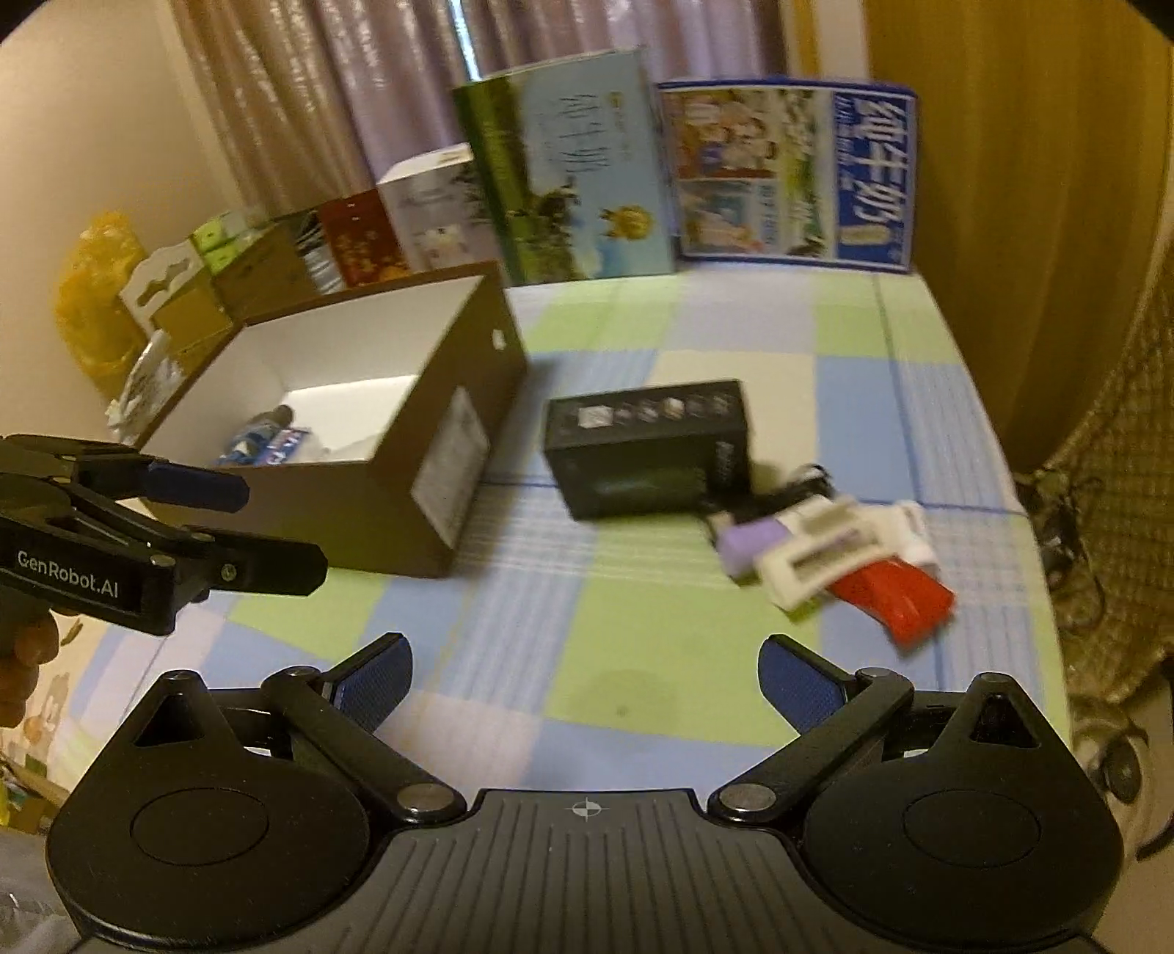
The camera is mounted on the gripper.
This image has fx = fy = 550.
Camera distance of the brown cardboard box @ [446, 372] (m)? 0.369 metres
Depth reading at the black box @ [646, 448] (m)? 0.327 metres
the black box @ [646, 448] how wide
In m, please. 0.083 metres
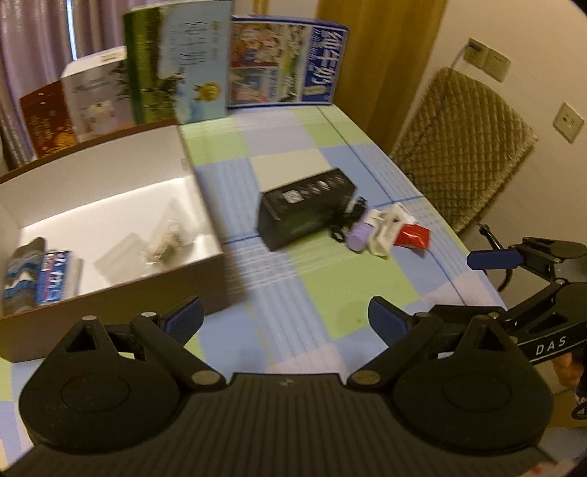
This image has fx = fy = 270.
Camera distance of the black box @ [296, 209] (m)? 0.322 metres
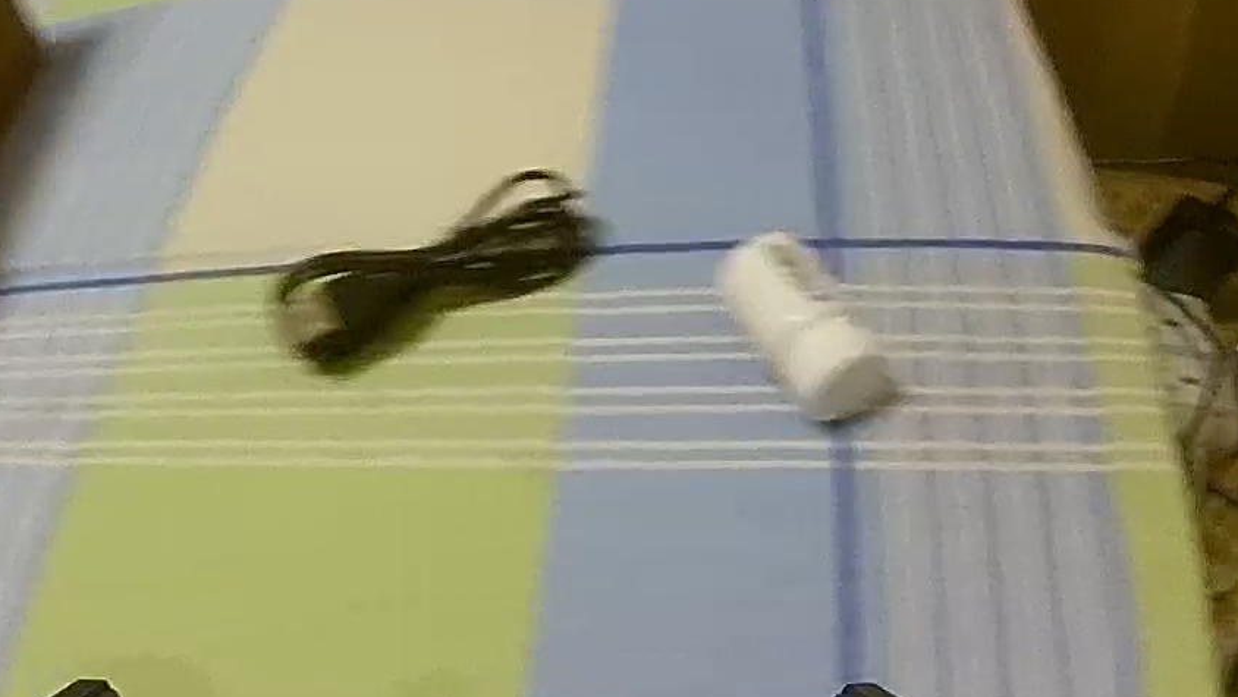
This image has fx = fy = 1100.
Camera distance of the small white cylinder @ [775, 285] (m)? 0.278 metres
